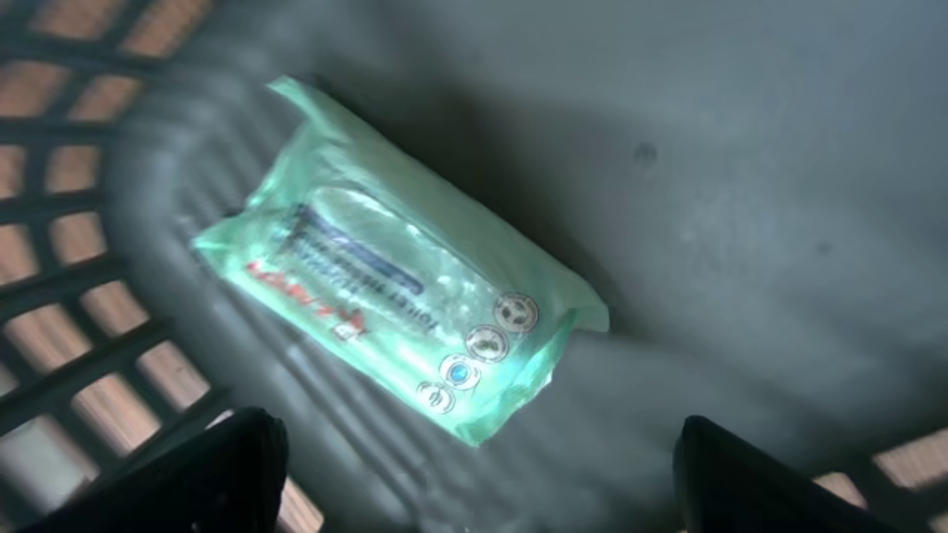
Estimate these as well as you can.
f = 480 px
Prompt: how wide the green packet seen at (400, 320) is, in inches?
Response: 2.8 in

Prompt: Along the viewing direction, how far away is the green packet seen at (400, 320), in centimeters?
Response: 15.8 cm

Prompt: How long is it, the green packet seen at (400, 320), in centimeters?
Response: 11.7 cm

